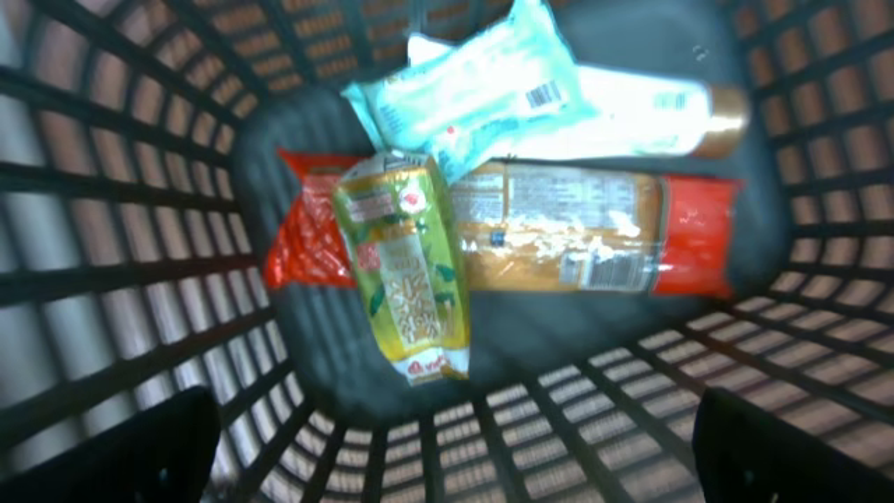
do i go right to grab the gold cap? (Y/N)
Y
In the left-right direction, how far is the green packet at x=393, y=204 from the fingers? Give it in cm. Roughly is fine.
left by 3 cm
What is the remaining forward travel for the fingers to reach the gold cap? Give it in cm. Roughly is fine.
22 cm
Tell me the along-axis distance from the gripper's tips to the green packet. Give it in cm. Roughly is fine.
15 cm
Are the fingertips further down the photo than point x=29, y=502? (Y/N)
N
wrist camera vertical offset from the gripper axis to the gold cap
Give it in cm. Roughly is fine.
up by 3 cm
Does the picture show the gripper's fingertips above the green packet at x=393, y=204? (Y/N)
N
